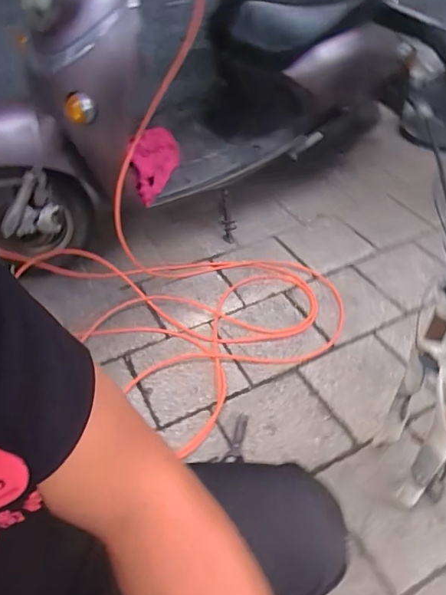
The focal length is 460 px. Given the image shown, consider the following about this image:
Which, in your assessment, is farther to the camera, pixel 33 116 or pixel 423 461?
pixel 33 116

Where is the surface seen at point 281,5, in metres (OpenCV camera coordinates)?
(0.161, -0.799, 1.231)

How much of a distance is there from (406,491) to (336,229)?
0.865 meters

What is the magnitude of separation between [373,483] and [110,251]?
932 mm

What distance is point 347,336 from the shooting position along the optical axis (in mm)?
1234

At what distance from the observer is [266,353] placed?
1.204 metres

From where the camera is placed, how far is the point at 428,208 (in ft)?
5.713

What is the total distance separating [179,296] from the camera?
4.486ft

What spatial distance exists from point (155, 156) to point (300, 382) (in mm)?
773

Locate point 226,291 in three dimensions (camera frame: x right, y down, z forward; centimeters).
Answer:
(1.0, -1.8, 137.0)

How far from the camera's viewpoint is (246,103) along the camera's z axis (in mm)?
1543

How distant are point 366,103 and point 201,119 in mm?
586

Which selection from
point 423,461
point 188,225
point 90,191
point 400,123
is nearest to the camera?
point 423,461

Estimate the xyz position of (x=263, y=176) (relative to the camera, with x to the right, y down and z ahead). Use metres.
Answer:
(0.164, -0.493, 1.860)

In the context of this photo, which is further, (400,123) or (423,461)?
(400,123)

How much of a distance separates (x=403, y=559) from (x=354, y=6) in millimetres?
1360

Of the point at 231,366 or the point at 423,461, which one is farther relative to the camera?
the point at 231,366

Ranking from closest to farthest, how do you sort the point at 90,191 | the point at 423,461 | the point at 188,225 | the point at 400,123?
the point at 423,461
the point at 90,191
the point at 188,225
the point at 400,123

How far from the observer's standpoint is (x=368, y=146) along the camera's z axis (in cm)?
175.6

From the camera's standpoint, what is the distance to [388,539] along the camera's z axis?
87.2 centimetres

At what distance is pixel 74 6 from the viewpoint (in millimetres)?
934

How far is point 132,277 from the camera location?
1.410m

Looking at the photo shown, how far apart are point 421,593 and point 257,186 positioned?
1448 millimetres
